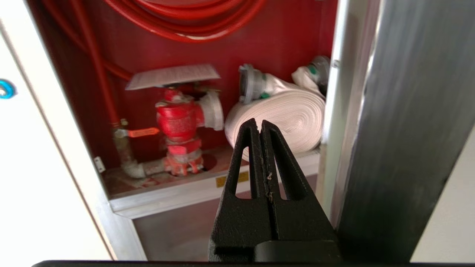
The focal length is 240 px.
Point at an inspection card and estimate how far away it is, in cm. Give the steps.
Position in the image: (172, 75)
Edges: (127, 83), (216, 69)
Size in pixels = sqrt((216 - 127)**2 + (83 - 69)**2) = 90 px
Actual size ~ 19.8 cm
Depth = focal length * actual size / size in pixels = 240 * 19.8 / 90 = 52.8 cm
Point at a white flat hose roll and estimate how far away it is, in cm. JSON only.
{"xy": [285, 118], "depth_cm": 66.6}
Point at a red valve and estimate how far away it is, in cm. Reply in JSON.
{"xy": [178, 122], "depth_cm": 58.8}
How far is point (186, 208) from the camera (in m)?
0.661
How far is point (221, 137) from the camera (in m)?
0.776
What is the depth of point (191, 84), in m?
0.640
